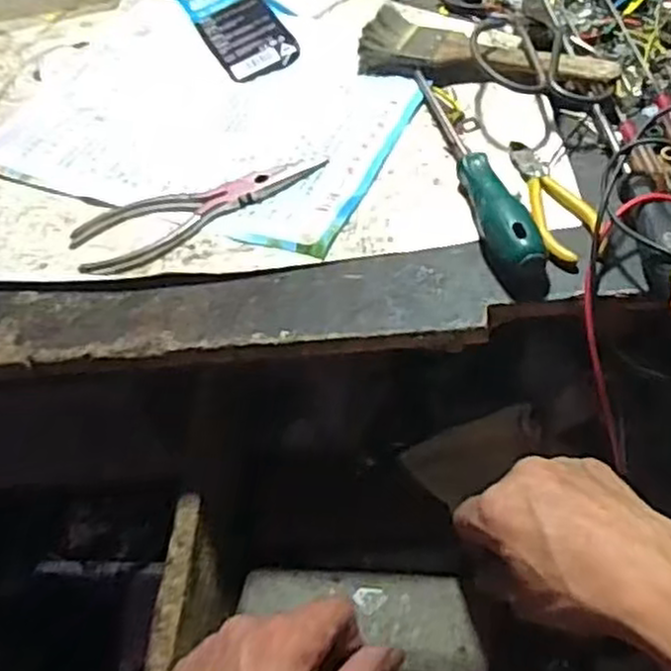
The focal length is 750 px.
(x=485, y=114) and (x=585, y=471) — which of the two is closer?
(x=585, y=471)

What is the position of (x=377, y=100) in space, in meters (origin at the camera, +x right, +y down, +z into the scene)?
(0.029, -0.168, 0.516)

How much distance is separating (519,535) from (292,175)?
10.07 inches

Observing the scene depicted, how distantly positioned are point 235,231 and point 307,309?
0.261 ft

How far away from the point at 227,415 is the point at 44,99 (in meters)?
0.279

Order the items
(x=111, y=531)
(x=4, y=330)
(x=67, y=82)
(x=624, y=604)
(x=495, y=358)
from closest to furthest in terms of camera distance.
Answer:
(x=624, y=604) < (x=4, y=330) < (x=495, y=358) < (x=67, y=82) < (x=111, y=531)

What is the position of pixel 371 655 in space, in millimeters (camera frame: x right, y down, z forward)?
(23, 157, 422)

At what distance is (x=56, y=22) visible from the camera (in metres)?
0.646

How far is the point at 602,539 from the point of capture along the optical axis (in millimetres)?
376

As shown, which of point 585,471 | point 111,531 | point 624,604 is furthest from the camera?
point 111,531

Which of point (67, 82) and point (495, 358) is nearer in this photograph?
point (495, 358)

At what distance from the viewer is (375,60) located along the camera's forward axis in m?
0.530

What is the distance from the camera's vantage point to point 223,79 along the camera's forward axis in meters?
0.555

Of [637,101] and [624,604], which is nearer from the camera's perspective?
[624,604]

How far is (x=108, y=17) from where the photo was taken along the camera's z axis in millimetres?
640

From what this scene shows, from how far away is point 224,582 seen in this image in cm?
50.9

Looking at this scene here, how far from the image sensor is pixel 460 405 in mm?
537

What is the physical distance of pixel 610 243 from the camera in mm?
411

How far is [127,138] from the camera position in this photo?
53.9cm

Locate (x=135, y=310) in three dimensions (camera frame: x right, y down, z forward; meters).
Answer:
(-0.109, -0.019, 0.458)

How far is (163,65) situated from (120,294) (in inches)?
8.28

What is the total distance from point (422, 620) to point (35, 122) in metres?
0.424

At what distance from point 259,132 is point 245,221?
8.2 centimetres
